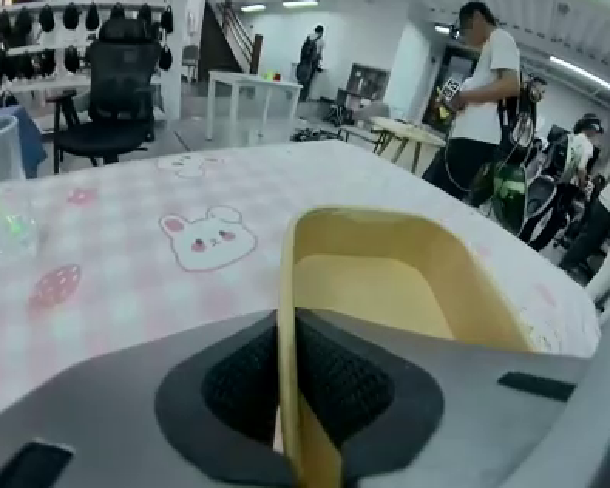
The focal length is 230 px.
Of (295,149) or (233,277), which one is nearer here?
(233,277)

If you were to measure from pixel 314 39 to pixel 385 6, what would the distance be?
1.63 meters

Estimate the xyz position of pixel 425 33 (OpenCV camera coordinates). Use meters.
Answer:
(2.777, -4.445, 3.512)

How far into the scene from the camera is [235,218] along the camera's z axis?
238 millimetres

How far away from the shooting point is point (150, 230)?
193mm

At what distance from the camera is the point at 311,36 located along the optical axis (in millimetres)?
3496

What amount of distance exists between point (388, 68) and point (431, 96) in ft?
7.41

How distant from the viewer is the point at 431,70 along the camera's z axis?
4.45 meters

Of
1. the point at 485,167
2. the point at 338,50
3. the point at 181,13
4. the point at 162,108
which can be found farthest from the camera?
the point at 338,50

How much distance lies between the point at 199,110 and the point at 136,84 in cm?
250.3

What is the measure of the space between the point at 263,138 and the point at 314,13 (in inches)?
156.38

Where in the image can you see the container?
[393,286]

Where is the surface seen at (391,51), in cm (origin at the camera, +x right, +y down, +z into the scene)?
(179.0, -367.5, 347.3)

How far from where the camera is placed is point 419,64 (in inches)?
158.55

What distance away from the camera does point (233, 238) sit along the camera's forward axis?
0.22 m

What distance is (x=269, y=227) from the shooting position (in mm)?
241

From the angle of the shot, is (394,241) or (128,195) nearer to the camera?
(394,241)

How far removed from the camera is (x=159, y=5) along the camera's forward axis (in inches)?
54.37
